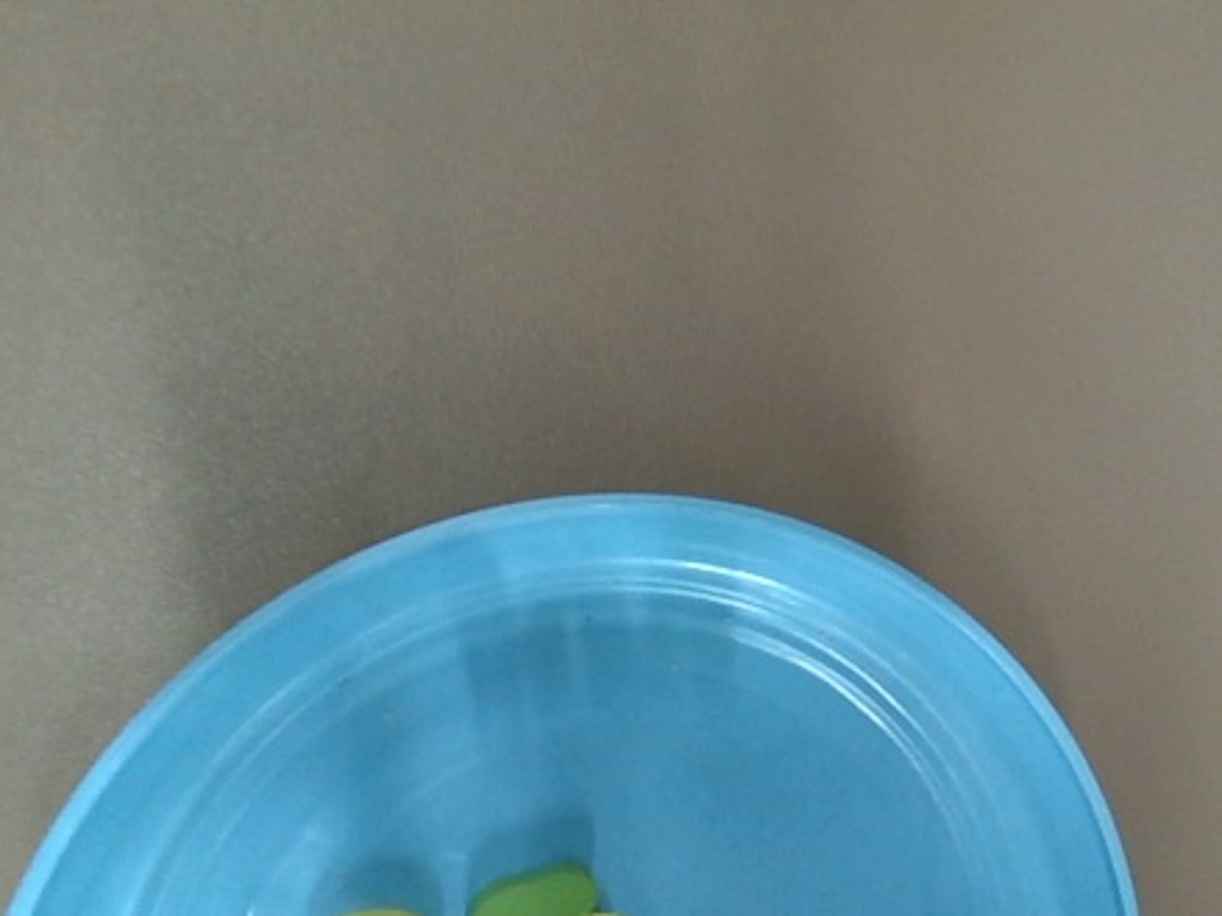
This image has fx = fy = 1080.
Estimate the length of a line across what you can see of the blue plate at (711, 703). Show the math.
True size ≈ 17.7 cm
Edges: (25, 879), (1105, 811)
Size in pixels = √((1105 - 25)² + (879 - 811)²) = 1082 px
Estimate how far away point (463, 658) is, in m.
0.184
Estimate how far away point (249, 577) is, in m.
0.183
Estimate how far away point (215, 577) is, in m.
0.182
